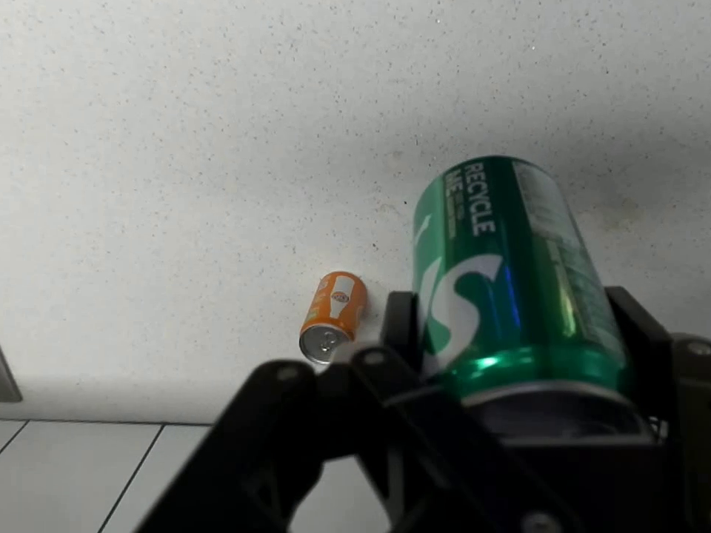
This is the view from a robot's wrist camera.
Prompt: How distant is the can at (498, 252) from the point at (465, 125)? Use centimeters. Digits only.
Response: 40.8

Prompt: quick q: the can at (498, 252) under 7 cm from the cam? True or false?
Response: false

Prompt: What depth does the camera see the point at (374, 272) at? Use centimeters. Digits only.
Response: 61.4

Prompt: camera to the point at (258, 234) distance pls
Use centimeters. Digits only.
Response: 61.0

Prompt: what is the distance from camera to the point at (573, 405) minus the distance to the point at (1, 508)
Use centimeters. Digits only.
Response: -58.8

